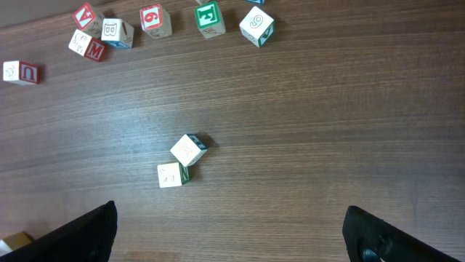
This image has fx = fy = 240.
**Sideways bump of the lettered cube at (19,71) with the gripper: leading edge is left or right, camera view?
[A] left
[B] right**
A

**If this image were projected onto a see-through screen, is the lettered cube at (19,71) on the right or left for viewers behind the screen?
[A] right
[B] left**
A

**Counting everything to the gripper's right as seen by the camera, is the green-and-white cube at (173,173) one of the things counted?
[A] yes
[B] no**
B

